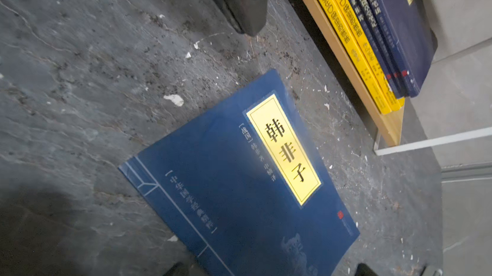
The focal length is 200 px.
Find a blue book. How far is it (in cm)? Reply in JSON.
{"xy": [234, 180], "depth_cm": 15.0}
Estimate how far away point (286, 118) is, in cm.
17.9
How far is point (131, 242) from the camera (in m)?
0.12
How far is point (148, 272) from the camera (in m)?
0.12
